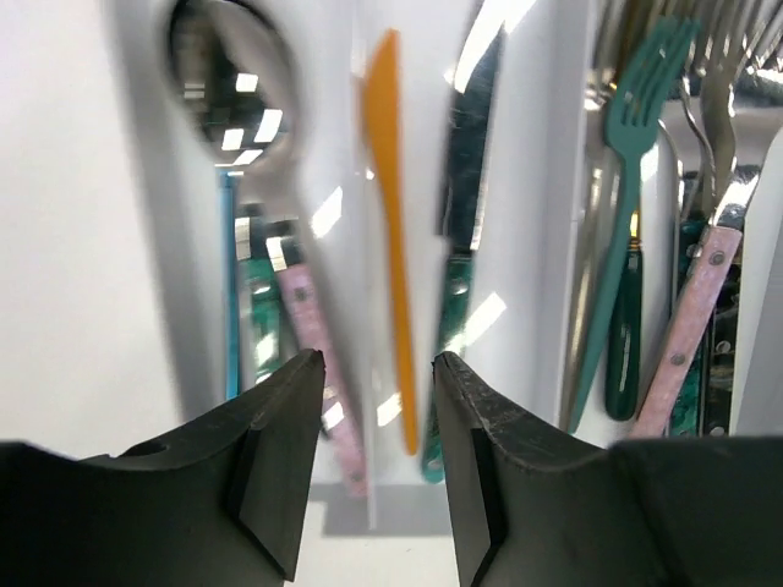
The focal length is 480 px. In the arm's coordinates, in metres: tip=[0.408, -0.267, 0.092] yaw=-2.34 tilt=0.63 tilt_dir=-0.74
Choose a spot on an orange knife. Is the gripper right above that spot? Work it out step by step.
Orange knife: at (390, 182)
Where the gripper would land: (385, 297)
Gap right in the picture ≈ 0.003 m
Gap up in the picture ≈ 0.050 m
Picture right, in the arm's axes = (cos(yaw), sin(yaw)) = (cos(-2.34), sin(-2.34)) = (-0.696, -0.718)
Picture up, in the arm's axes = (-sin(yaw), cos(yaw)) = (0.718, -0.696)
Move = gap right × picture right + gap up × picture up = 0.003 × (-0.696, -0.718) + 0.050 × (0.718, -0.696) = (0.034, -0.037) m
New position = tip + move = (0.408, -0.267) + (0.034, -0.037) = (0.442, -0.304) m
Distance to move = √(0.034² + (-0.037)²) = 0.050 m
Lined up (within 0.02 m)? 0.050 ≥ 0.02, so no
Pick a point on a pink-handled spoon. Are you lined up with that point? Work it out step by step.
Pink-handled spoon: at (231, 86)
Where the gripper would land: (385, 297)
Gap right in the picture ≈ -0.052 m
Gap up in the picture ≈ 0.084 m
Picture right, in the arm's axes = (cos(yaw), sin(yaw)) = (cos(-2.34), sin(-2.34)) = (-0.696, -0.718)
Picture up, in the arm's axes = (-sin(yaw), cos(yaw)) = (0.718, -0.696)
Move = gap right × picture right + gap up × picture up = -0.052 × (-0.696, -0.718) + 0.084 × (0.718, -0.696) = (0.097, -0.021) m
New position = tip + move = (0.408, -0.267) + (0.097, -0.021) = (0.505, -0.288) m
Distance to move = √(0.097² + (-0.021)²) = 0.099 m
Lined up (within 0.02 m)? 0.099 ≥ 0.02, so no
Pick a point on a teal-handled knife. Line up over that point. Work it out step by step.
Teal-handled knife: at (471, 159)
Where the gripper would land: (385, 297)
Gap right in the picture ≈ 0.036 m
Gap up in the picture ≈ 0.059 m
Picture right, in the arm's axes = (cos(yaw), sin(yaw)) = (cos(-2.34), sin(-2.34)) = (-0.696, -0.718)
Picture up, in the arm's axes = (-sin(yaw), cos(yaw)) = (0.718, -0.696)
Move = gap right × picture right + gap up × picture up = 0.036 × (-0.696, -0.718) + 0.059 × (0.718, -0.696) = (0.017, -0.067) m
New position = tip + move = (0.408, -0.267) + (0.017, -0.067) = (0.425, -0.334) m
Distance to move = √(0.017² + (-0.067)²) = 0.069 m
Lined up before the move (within 0.02 m)? 0.069 ≥ 0.02, so no
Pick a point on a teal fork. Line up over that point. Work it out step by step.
Teal fork: at (638, 147)
Where the gripper would land: (385, 297)
Gap right in the picture ≈ 0.101 m
Gap up in the picture ≈ 0.063 m
Picture right, in the arm's axes = (cos(yaw), sin(yaw)) = (cos(-2.34), sin(-2.34)) = (-0.696, -0.718)
Picture up, in the arm's axes = (-sin(yaw), cos(yaw)) = (0.718, -0.696)
Move = gap right × picture right + gap up × picture up = 0.101 × (-0.696, -0.718) + 0.063 × (0.718, -0.696) = (-0.025, -0.116) m
New position = tip + move = (0.408, -0.267) + (-0.025, -0.116) = (0.383, -0.383) m
Distance to move = √((-0.025)² + (-0.116)²) = 0.119 m
Lined up before the move (within 0.02 m)? 0.119 ≥ 0.02, so no
